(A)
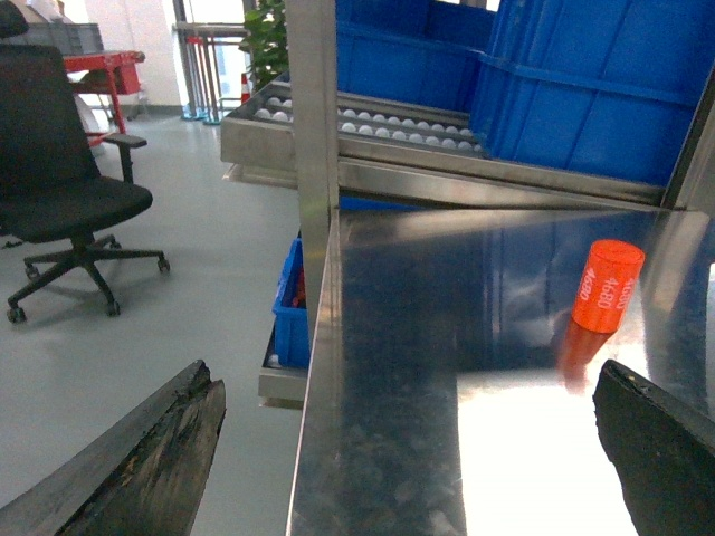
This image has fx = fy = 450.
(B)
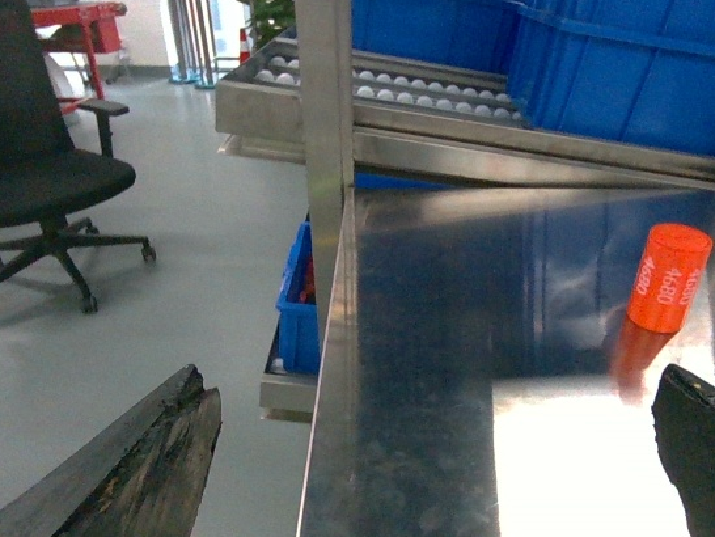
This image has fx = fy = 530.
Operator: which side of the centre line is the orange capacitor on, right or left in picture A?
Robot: right
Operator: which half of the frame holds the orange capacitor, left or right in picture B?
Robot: right
